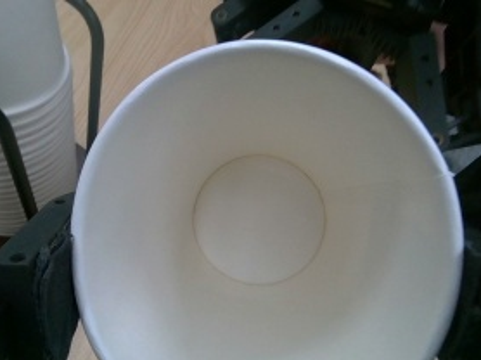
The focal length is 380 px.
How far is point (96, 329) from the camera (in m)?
0.074
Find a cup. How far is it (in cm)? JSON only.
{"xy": [258, 215], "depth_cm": 12.5}
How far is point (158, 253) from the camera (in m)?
0.101
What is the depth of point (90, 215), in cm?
7.8
